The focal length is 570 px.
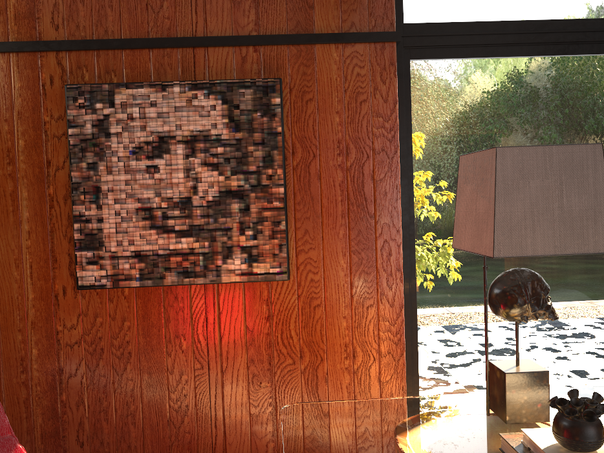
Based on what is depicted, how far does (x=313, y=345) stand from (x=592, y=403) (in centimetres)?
147

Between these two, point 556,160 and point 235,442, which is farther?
point 235,442

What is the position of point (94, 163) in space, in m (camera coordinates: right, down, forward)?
(-0.87, -0.27, 2.40)

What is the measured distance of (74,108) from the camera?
94.0 inches

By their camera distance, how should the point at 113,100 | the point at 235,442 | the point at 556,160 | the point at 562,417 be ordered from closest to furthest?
1. the point at 562,417
2. the point at 556,160
3. the point at 113,100
4. the point at 235,442

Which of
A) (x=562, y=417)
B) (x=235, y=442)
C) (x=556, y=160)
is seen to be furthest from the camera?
(x=235, y=442)

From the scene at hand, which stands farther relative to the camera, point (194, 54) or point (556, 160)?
point (194, 54)

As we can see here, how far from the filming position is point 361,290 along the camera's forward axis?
2566 mm

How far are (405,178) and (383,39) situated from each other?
24.2 inches

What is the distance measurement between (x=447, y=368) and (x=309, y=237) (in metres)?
0.91

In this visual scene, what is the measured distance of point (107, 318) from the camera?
2.50 meters

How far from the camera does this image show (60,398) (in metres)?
2.50

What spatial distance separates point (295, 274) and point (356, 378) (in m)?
0.55

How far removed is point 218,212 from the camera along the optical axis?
2.44m

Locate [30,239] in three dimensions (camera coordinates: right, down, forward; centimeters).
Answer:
(-118, 6, 247)

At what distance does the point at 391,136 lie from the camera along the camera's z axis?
8.35 feet

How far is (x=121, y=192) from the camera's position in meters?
2.41

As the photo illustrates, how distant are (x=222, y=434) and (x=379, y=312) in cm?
89

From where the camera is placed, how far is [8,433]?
45.4 inches

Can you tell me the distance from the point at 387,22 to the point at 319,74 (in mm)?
374

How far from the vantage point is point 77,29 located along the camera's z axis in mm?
2441

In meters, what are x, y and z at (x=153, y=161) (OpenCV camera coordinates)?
(-0.63, -0.27, 2.42)
